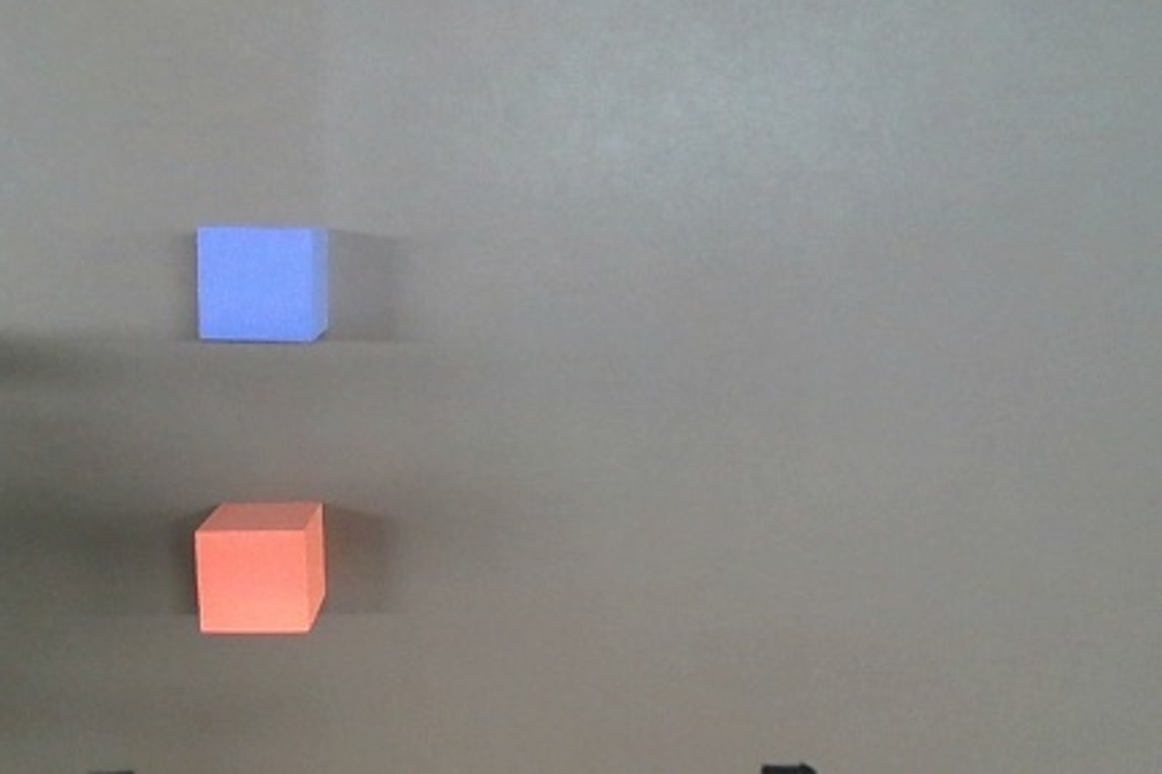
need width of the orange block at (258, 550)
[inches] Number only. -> 2.7
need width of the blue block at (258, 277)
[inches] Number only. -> 2.6
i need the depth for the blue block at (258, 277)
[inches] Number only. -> 21.7
